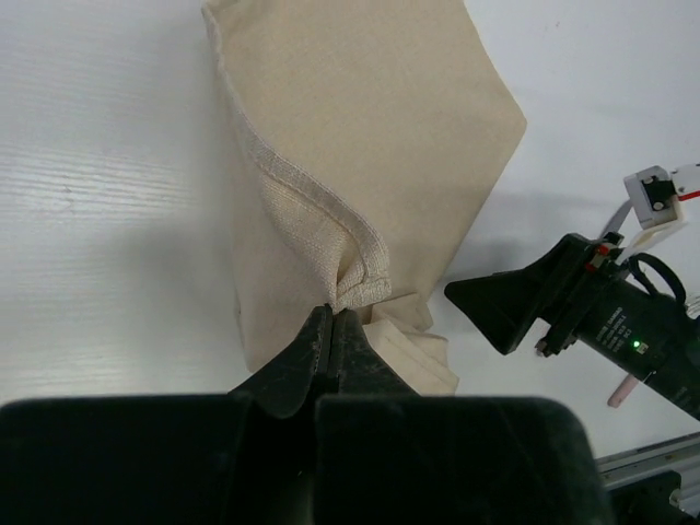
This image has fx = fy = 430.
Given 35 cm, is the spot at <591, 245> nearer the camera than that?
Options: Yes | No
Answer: Yes
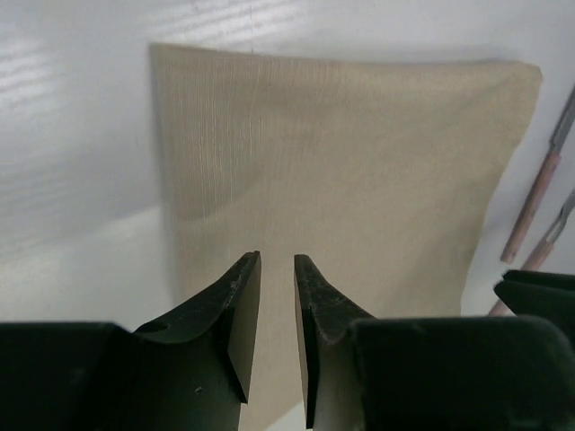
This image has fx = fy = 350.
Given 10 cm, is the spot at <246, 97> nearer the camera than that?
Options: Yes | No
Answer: No
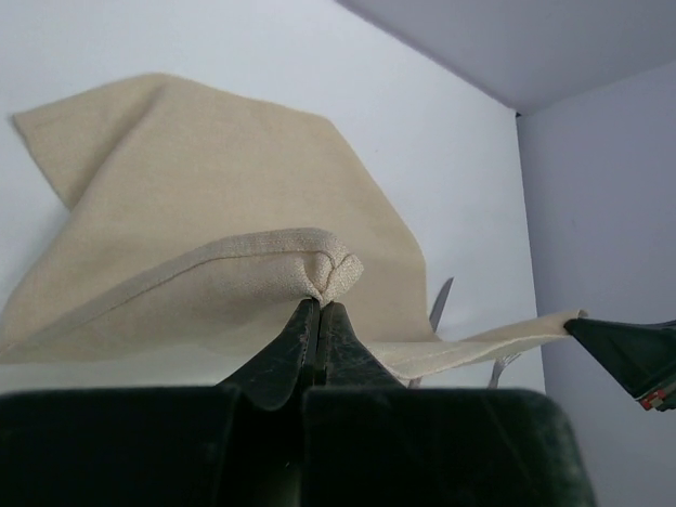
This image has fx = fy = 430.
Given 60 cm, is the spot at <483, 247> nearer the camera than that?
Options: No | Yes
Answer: No
